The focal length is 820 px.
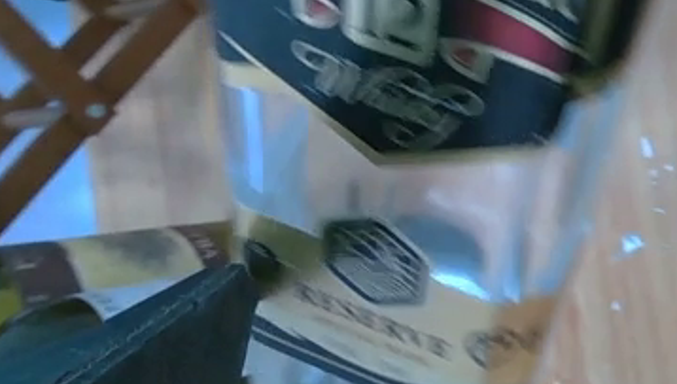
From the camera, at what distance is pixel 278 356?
0.508ft

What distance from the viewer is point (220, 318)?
5.51 inches

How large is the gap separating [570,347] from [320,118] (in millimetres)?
278

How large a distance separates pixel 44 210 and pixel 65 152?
0.226m

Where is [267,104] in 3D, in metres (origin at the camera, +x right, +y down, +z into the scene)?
(-0.009, -0.012, 0.120)

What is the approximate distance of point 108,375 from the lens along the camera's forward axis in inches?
4.07

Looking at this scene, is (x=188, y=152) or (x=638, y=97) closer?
(x=638, y=97)

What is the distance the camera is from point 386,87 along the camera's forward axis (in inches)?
4.22

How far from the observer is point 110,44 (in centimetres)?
60.8

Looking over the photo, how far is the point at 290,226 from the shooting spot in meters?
0.133

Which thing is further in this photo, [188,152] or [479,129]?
[188,152]

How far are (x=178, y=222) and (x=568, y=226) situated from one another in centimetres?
51.0

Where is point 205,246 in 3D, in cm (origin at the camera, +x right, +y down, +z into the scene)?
(-6.5, 2.8, 43.1)

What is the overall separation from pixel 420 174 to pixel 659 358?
25.6 centimetres

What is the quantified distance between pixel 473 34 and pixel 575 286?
0.920 ft

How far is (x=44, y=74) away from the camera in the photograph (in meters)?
0.470

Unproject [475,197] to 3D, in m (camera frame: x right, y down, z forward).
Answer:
(0.019, 0.001, 0.110)

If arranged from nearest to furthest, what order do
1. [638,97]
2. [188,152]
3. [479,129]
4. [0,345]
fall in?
[479,129] → [0,345] → [638,97] → [188,152]

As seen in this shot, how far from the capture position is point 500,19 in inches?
3.69

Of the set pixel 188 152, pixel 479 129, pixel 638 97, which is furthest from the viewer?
pixel 188 152

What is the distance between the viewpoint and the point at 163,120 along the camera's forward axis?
23.83 inches
